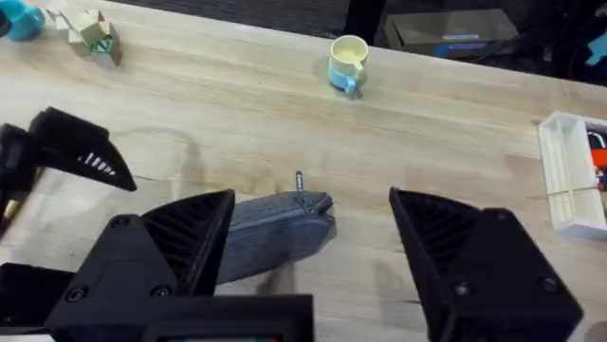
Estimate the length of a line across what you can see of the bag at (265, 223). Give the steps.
Real size ≈ 8.5 cm
Endpoints: (253, 199), (285, 262)
Size in pixels = √((285 − 253)² + (262 − 199)²) = 71 px
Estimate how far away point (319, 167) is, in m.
0.506
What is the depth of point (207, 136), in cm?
51.3
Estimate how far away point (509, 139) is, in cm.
56.0
